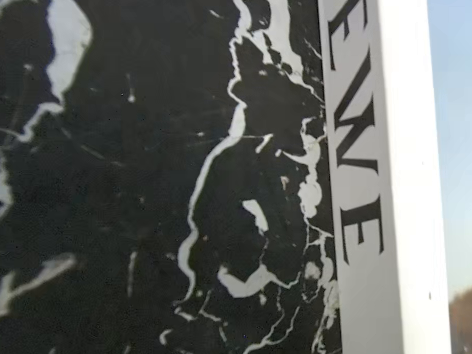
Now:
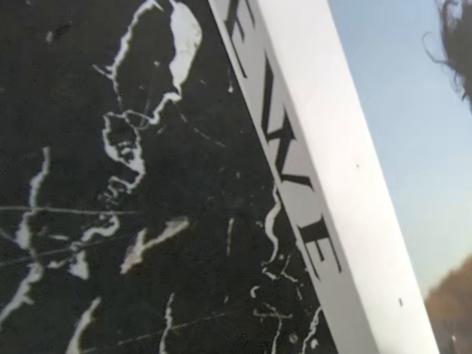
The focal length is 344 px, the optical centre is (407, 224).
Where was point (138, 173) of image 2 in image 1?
[2, 203]
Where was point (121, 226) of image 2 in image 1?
out of view
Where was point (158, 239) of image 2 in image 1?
[32, 283]
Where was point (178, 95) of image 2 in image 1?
[59, 105]
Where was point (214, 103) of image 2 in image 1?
[108, 115]
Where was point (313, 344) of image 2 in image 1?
out of view
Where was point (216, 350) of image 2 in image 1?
out of view
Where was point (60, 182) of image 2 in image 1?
out of view
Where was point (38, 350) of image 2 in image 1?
out of view
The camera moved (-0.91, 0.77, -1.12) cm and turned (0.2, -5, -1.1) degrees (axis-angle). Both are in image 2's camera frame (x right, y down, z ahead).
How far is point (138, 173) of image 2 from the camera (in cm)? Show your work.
In image 1: (2, 203)
Lens distortion: small
With the camera's turn undone = (2, 203) rotated by (-0.2, 5, 1.1) degrees = (68, 199)
Disparity in x = 68 - 138 = -70 px
Pixels from centre = 68 - 407 = -339 px
Depth = (focal length * move right - pixels from centre * move ahead) / disparity = (344 * (-0.91) - (-339) * (-1.12)) / (-70) = (-313.04 - 379.68) / (-70) = -692.72 / (-70) = 9.9 cm
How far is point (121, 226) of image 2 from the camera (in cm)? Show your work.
In image 1: out of view, so can't triangulate
Depth ~ 9.5 cm
